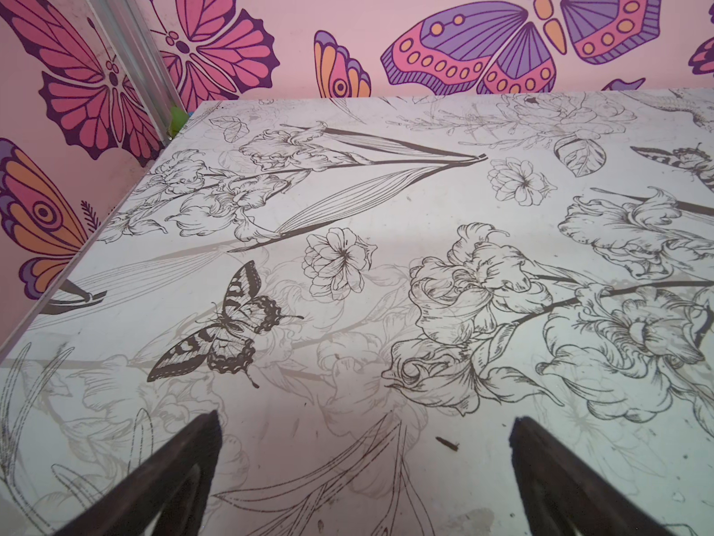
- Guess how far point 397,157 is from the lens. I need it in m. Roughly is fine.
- Roughly 0.30 m
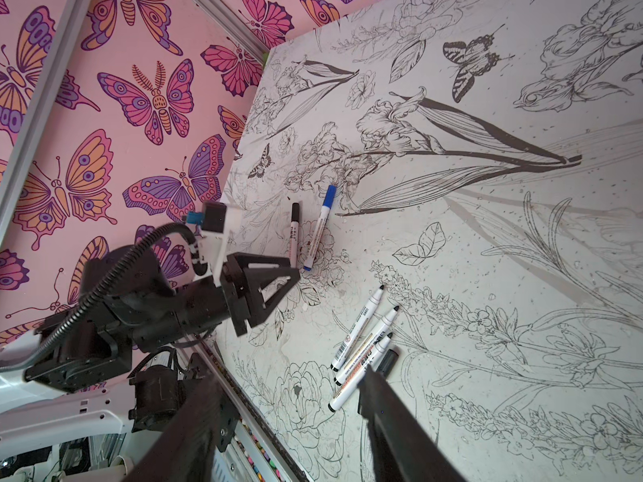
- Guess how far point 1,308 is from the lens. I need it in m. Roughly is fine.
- Roughly 0.48 m
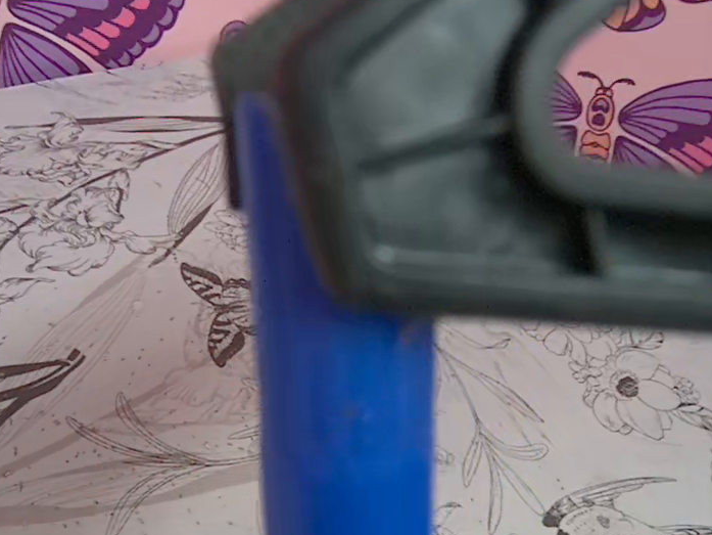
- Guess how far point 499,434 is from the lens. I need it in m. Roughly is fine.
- Roughly 0.42 m
